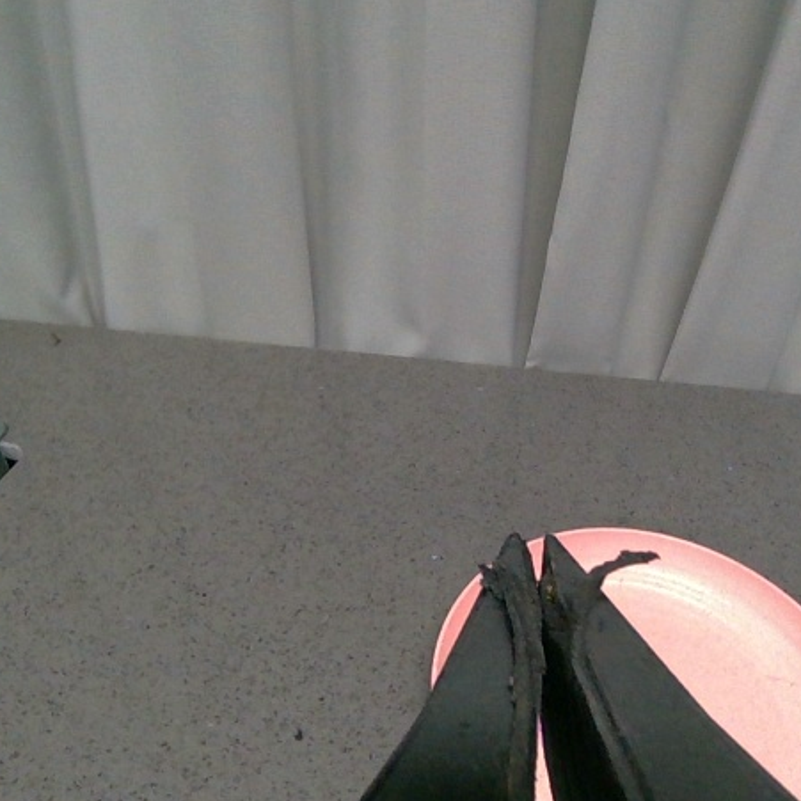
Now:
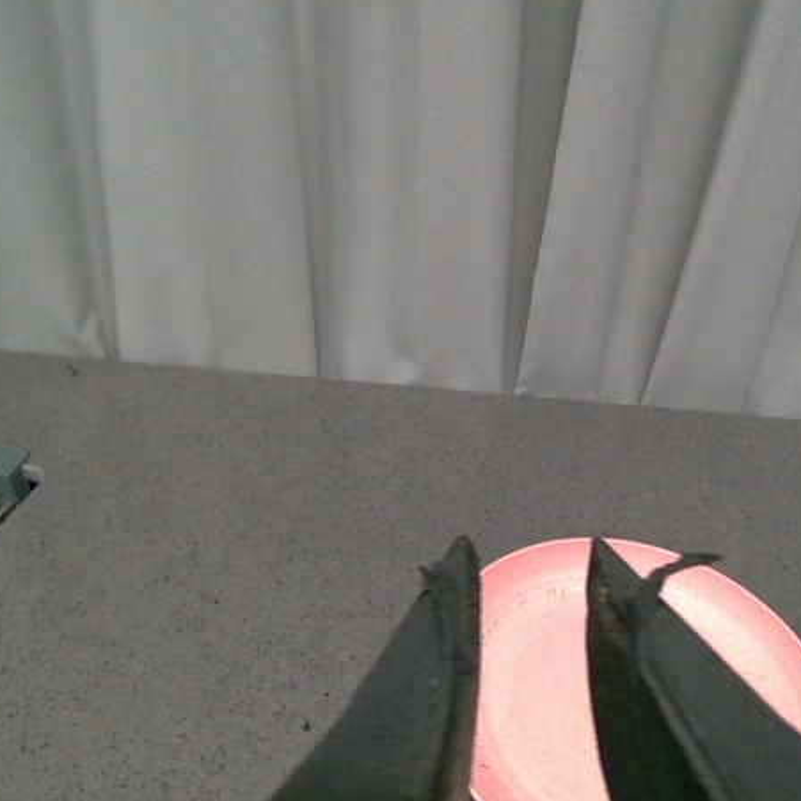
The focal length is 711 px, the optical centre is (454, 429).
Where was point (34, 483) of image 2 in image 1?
[13, 462]
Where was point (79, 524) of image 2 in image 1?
[58, 507]
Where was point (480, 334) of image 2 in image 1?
[489, 304]
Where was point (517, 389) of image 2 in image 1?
[528, 362]
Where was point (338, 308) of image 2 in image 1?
[337, 274]
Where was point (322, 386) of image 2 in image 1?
[321, 357]
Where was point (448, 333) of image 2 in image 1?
[455, 301]
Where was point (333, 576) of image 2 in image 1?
[329, 566]
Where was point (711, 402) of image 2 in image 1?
[735, 378]
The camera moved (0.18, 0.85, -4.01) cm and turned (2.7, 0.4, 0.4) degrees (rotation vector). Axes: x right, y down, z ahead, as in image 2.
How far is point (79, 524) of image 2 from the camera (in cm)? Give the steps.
In image 1: (58, 507)
Lens distortion: small
Without the rotation = (58, 507) rotated by (-2.7, -0.4, -0.4) degrees = (50, 544)
Disparity in x = 50 - 79 = -29 px
Pixels from centre = 50 - 454 = -404 px
Depth = (focal length * move right - pixels from centre * move ahead) / disparity = (711 * 0.18 - (-404) * (-4.01)) / (-29) = (127.98 - 1620.04) / (-29) = -1492.06 / (-29) = 51.5 cm
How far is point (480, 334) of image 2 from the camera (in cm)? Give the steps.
In image 1: (489, 304)
Lens distortion: small
Without the rotation = (489, 304) rotated by (-2.7, -0.4, -0.4) degrees = (483, 338)
Disparity in y = 338 - 334 = 4 px, too small to triangulate
Depth ~ 68.1 cm
